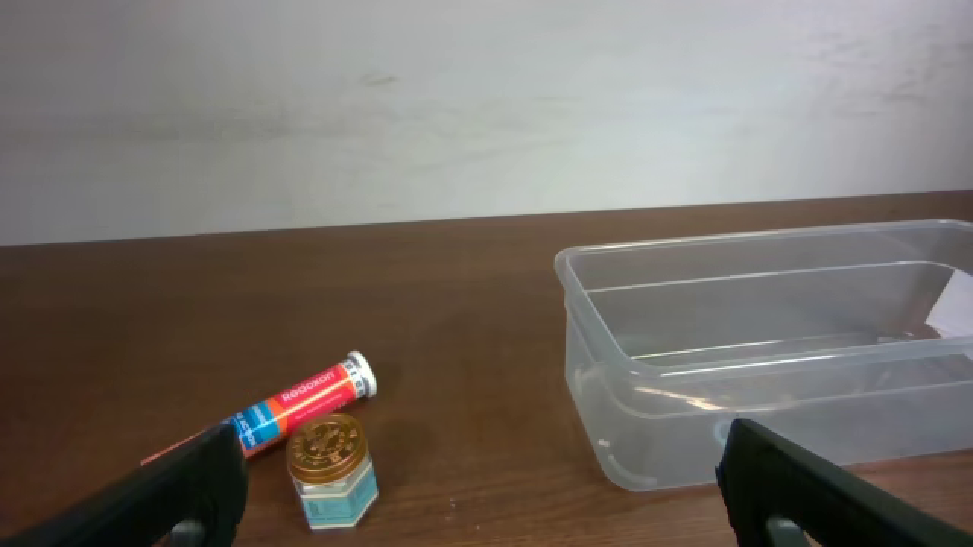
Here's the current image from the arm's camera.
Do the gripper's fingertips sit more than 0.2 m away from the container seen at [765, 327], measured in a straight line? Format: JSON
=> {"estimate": true}
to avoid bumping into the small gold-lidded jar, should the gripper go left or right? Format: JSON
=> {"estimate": "right"}
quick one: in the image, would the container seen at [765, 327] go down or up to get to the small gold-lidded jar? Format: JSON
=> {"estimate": "down"}
